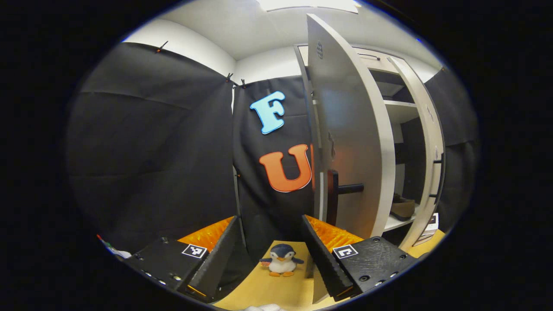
hey which is further back, pixel 273,201 or the toy penguin near 281,260
a. the toy penguin near 281,260
b. pixel 273,201
-> b
what depth is pixel 285,147 at
a. 92 cm
b. 203 cm
-> a
How far apart, point to point, are pixel 273,201 and the toy penguin near 281,260?
a. 35 cm
b. 50 cm
c. 25 cm
-> b
Please tell me the depth of pixel 217,240 as seen from the camera.
a. 39 cm
b. 18 cm
c. 4 cm
d. 8 cm
-> d
Is pixel 218,99 nearer to the camera than pixel 202,156, or the other way round?
a. pixel 202,156
b. pixel 218,99
-> a
